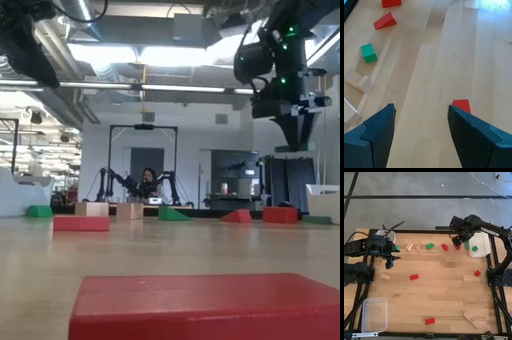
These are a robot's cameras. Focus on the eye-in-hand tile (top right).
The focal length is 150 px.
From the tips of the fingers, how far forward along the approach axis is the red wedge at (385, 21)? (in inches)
15.0 inches
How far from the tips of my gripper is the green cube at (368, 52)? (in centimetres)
30.7 centimetres
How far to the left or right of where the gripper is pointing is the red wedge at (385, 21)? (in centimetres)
7.8 centimetres left
